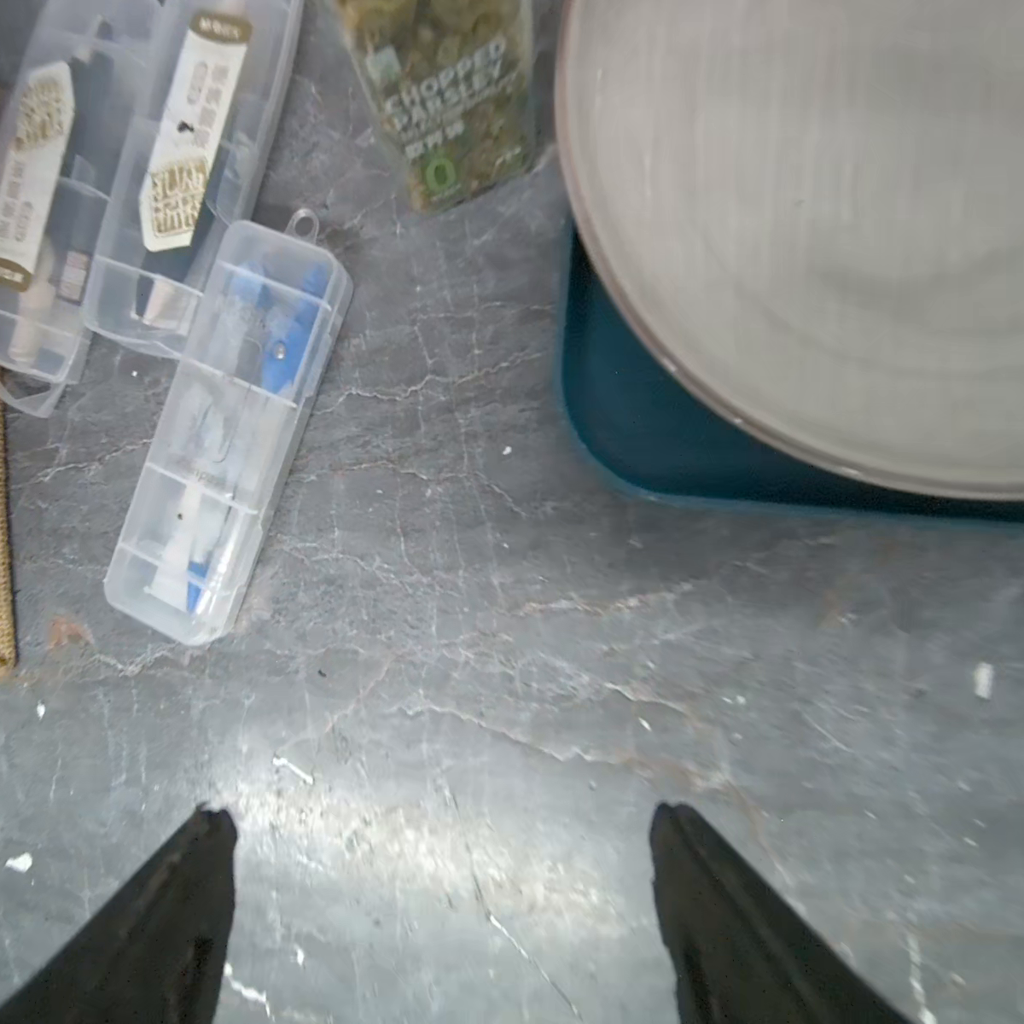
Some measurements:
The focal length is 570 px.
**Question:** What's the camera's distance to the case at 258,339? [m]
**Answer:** Roughly 0.181 metres.

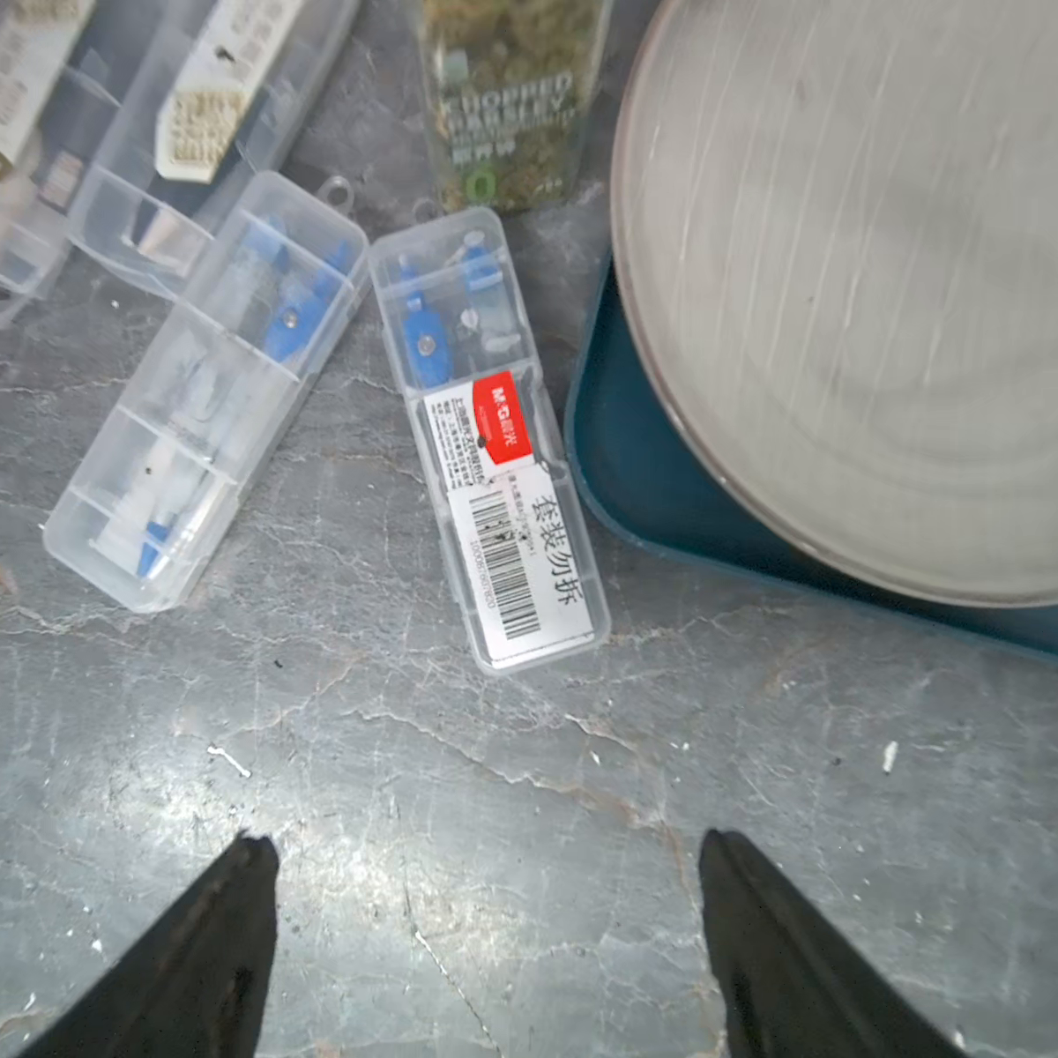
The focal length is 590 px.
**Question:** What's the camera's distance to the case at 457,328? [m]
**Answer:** Roughly 0.175 metres.

